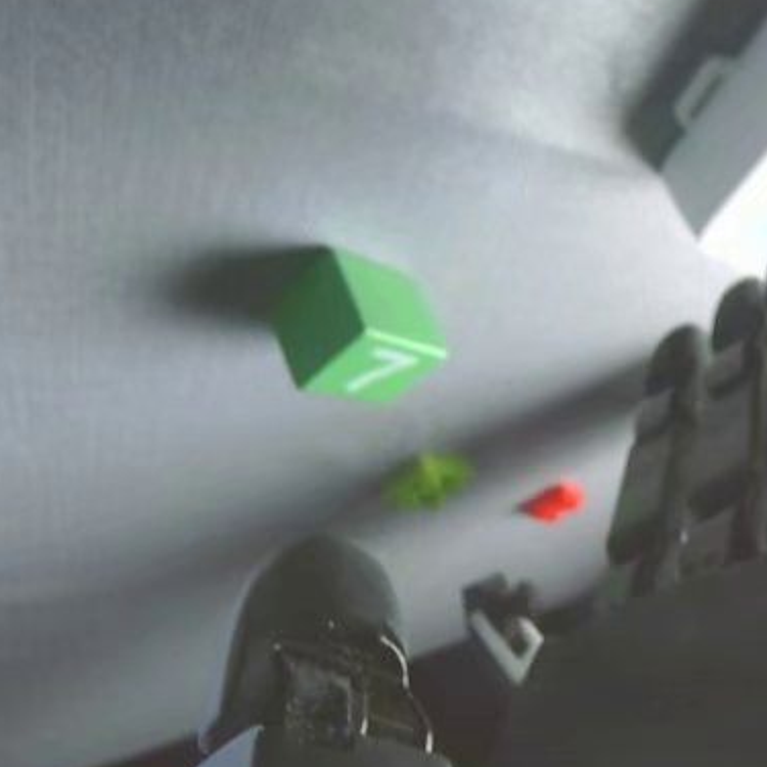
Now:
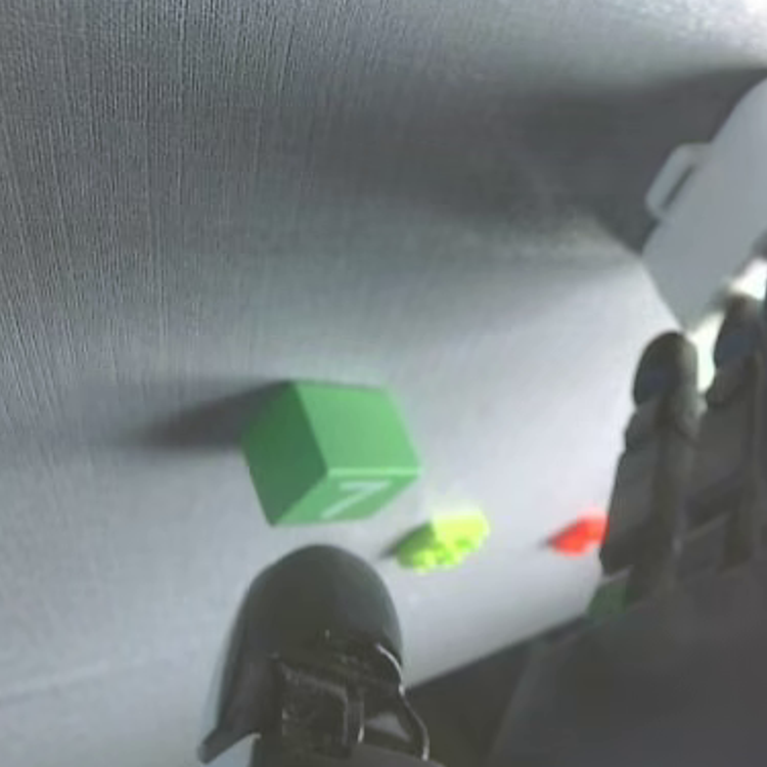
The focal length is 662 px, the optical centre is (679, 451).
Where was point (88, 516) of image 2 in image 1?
[104, 377]
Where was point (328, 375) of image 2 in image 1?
[361, 248]
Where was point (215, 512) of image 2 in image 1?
[224, 398]
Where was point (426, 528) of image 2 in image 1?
[414, 465]
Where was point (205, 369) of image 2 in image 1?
[255, 216]
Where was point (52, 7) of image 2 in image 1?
out of view
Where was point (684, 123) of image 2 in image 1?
[716, 32]
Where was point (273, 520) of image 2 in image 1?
[300, 382]
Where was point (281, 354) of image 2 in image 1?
[327, 214]
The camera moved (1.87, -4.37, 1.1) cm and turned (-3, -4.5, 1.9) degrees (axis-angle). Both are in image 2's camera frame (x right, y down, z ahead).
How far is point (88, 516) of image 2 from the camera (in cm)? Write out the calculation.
In image 1: (104, 377)
Lens distortion: small
With the camera's turn undone = (104, 377) rotated by (3, 4.5, -1.9) degrees = (184, 365)
Shift in y = 365 - 516 = -151 px
Pixels from centre = 365 - 451 = -86 px
Depth = (focal length * move down - pixels from centre * move ahead) / shift = (662 * (-4.37) - (-86) * 1.1) / (-151) = (-2892.94 - (-94.6)) / (-151) = -2798.34 / (-151) = 18.5 cm
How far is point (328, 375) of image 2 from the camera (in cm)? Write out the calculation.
In image 1: (361, 248)
Lens distortion: small
With the camera's turn undone = (361, 248) rotated by (3, 4.5, -1.9) degrees = (411, 227)
Shift in y = 227 - 375 = -148 px
Pixels from centre = 227 - 451 = -224 px
Depth = (focal length * move down - pixels from centre * move ahead) / shift = (662 * (-4.37) - (-224) * 1.1) / (-148) = (-2892.94 - (-246.4)) / (-148) = -2646.54 / (-148) = 17.9 cm
